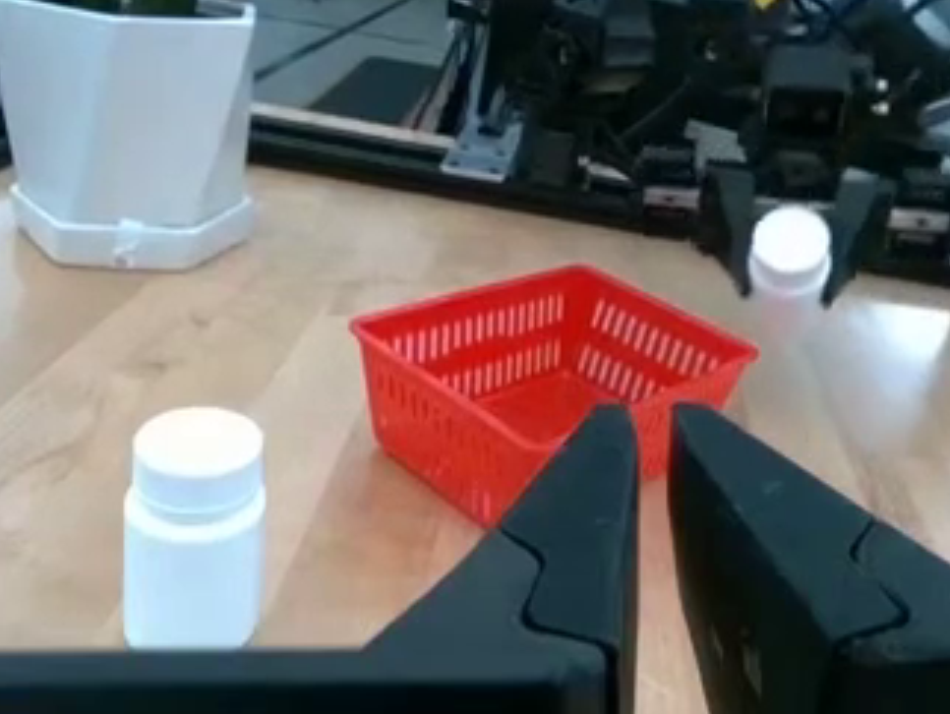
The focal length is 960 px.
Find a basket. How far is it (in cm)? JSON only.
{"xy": [547, 376], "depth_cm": 49.5}
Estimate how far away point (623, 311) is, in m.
0.480
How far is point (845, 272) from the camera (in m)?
0.499
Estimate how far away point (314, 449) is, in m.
0.406
